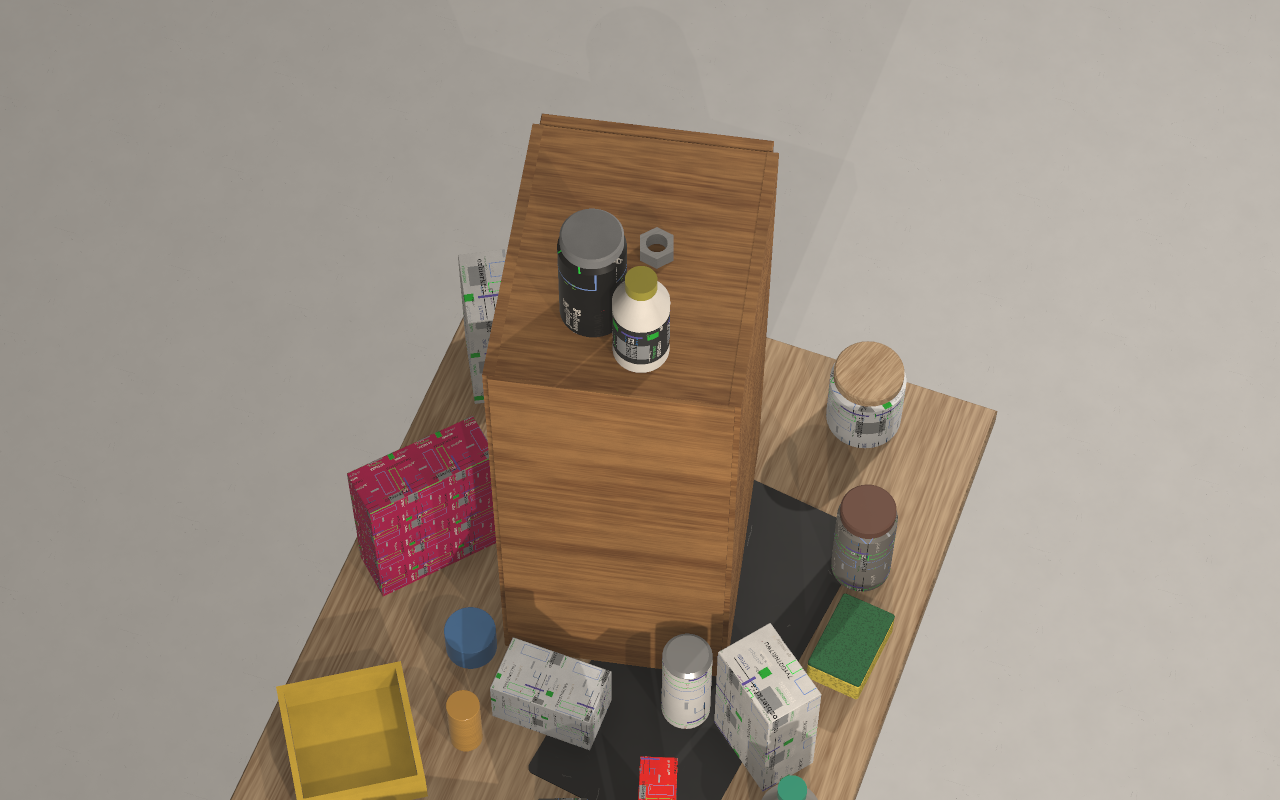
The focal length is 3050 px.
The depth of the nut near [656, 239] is 2.94 metres.
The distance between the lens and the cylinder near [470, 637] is 3.33 metres.
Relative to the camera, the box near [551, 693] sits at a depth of 3.26 metres.
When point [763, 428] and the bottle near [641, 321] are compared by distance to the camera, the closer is the bottle near [641, 321].
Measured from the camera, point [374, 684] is 3.33 metres away.
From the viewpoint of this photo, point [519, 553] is 3.16 metres away.
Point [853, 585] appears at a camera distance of 3.38 metres.
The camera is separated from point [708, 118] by 4.72 metres.
